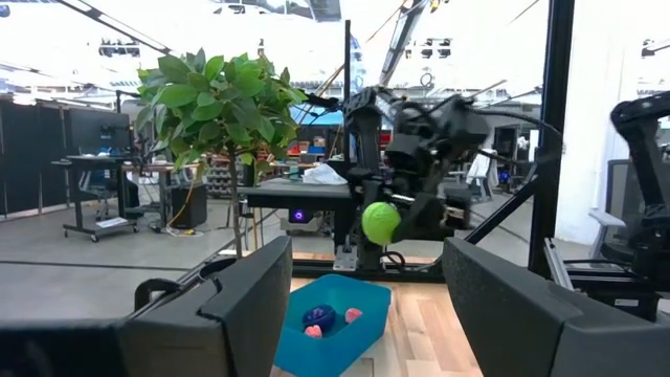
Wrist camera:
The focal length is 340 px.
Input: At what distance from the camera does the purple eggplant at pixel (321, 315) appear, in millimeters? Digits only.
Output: 563
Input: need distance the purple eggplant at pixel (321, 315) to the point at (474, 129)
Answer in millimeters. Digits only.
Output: 374
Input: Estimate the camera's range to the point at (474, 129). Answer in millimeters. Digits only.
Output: 449
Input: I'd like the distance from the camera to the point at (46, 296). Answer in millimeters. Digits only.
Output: 2461
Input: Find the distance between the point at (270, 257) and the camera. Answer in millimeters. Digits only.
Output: 88
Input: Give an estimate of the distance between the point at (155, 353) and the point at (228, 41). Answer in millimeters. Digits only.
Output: 5127
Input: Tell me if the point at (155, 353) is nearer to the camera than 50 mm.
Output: Yes.
